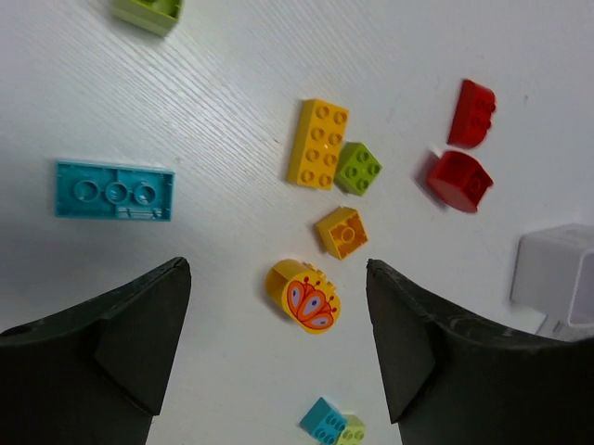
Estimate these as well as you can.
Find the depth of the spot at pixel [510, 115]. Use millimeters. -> About 394 millimeters from the camera.
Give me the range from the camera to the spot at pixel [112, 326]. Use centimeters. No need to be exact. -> Roughly 9 centimeters.
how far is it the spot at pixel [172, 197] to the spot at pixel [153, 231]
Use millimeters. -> They're about 34 millimeters apart.
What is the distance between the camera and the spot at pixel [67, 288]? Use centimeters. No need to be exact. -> Close to 23 centimeters.
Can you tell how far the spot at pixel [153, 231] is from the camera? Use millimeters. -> 250 millimeters.
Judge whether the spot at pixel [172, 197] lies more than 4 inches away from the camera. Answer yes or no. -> Yes
